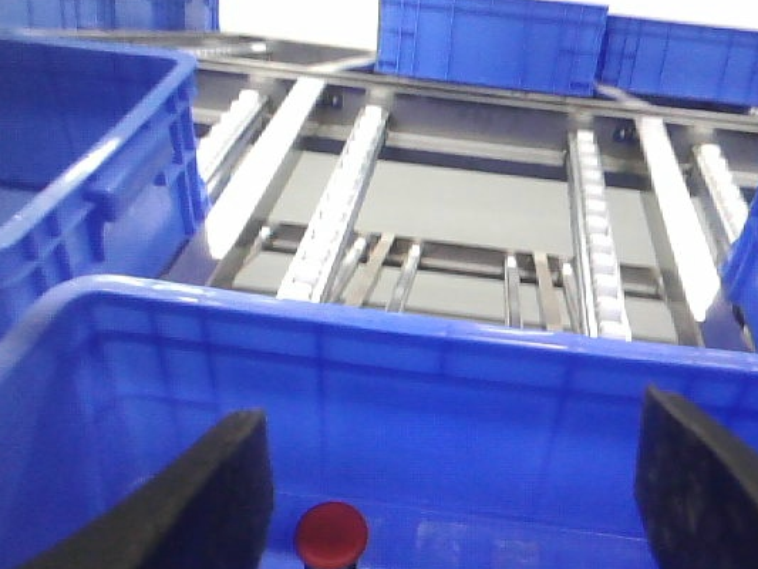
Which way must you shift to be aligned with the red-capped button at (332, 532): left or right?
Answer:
Left
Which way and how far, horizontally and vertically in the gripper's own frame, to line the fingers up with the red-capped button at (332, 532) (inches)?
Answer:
Left: 2.4 in; down: 7.6 in
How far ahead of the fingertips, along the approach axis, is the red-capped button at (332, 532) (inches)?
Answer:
7.8 in
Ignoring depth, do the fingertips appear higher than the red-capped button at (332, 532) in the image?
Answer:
Yes
